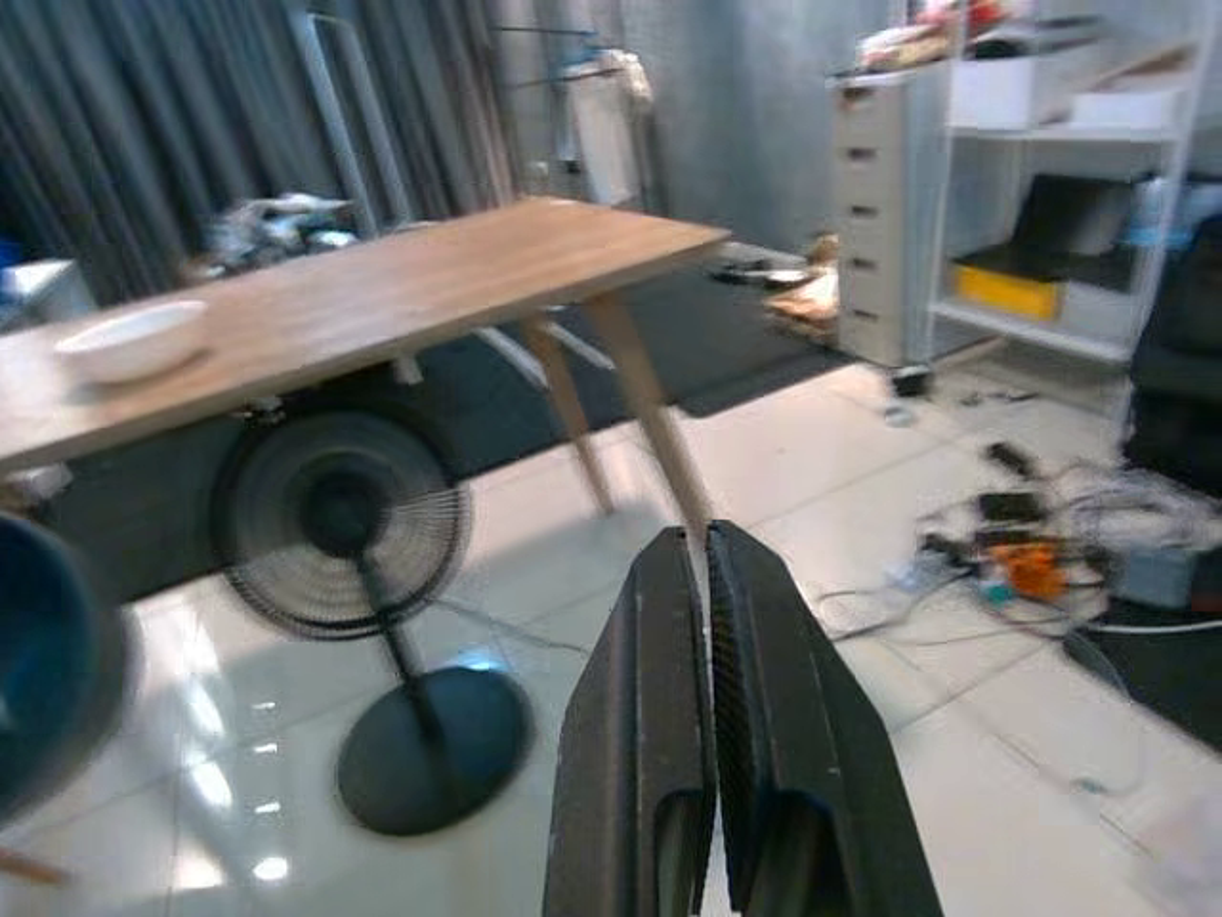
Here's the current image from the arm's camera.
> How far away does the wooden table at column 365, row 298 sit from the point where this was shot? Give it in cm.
That's 89 cm.
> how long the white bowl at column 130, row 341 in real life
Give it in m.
close to 0.15 m
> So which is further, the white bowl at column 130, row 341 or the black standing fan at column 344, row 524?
The black standing fan is more distant.
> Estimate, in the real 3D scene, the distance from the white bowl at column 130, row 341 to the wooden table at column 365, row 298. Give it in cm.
roughly 24 cm
